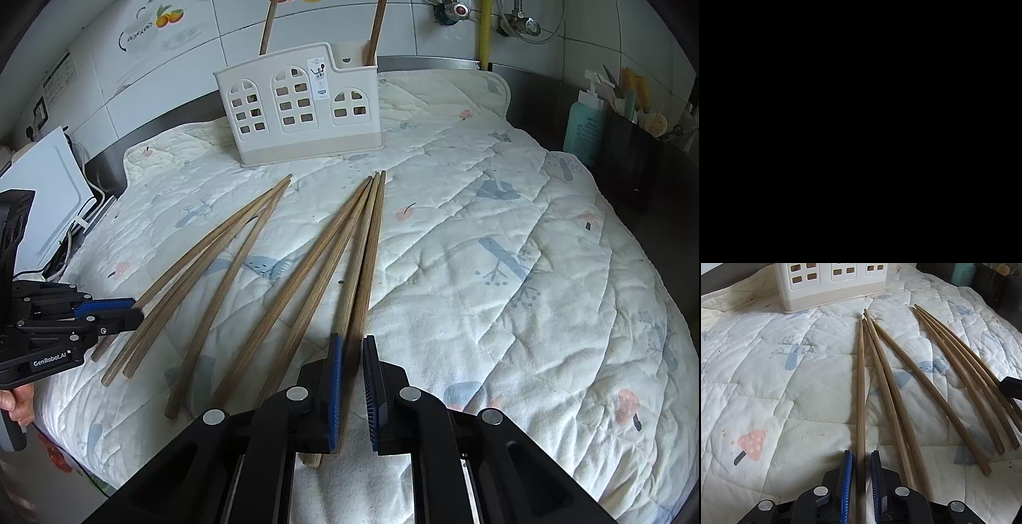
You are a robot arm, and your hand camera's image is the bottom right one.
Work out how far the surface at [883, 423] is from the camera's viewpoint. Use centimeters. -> 14.0 cm
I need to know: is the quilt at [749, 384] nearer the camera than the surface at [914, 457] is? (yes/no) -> no
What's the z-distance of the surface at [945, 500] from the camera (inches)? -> 4.1 in
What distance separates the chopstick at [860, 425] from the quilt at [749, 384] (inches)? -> 4.7 in
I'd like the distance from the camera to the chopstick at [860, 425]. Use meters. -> 0.136 m
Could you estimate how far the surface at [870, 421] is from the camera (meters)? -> 0.141 m
